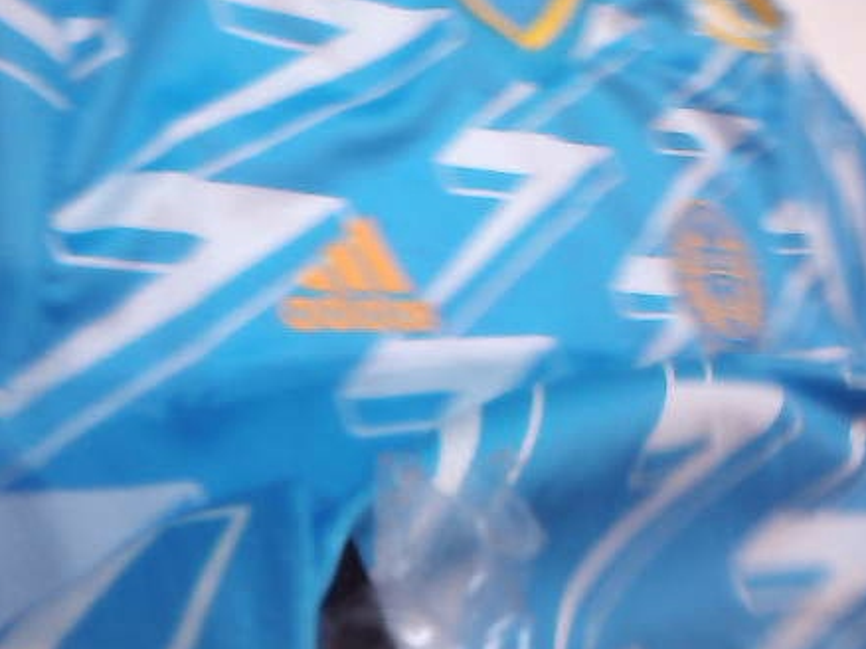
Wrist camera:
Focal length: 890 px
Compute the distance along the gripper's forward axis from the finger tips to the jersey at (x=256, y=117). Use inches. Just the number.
7
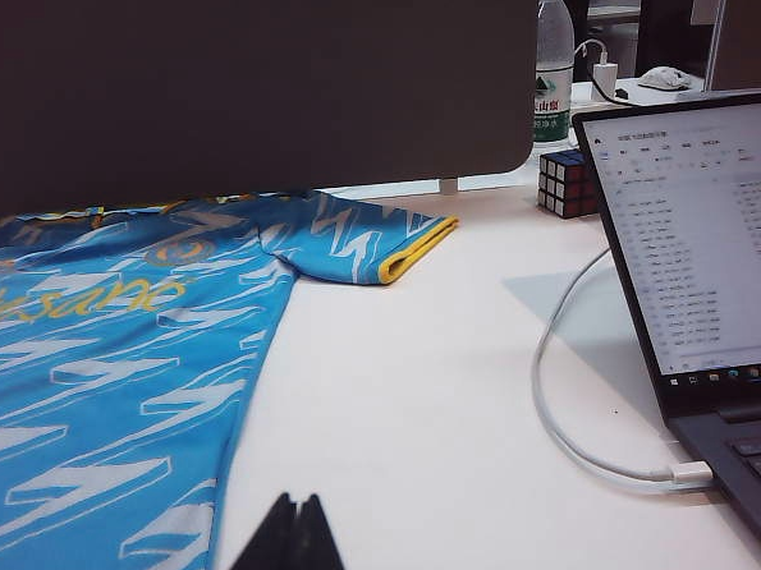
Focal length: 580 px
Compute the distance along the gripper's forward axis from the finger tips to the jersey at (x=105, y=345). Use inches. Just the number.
12
